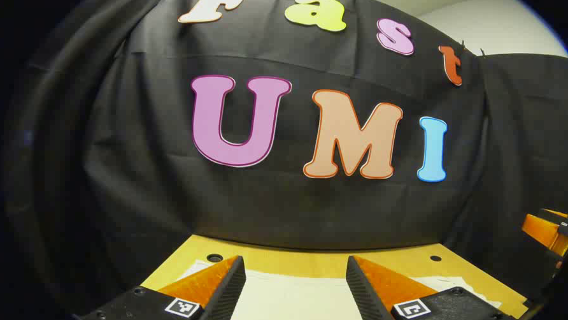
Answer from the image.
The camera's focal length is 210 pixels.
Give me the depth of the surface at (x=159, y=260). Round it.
67 cm
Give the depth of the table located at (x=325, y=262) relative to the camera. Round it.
60 cm
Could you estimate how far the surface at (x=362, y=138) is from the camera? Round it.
60 cm
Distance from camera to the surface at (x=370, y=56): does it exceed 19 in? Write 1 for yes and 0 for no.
1
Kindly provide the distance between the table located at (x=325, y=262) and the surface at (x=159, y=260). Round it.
70 cm
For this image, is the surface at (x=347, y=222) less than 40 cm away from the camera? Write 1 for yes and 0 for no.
0
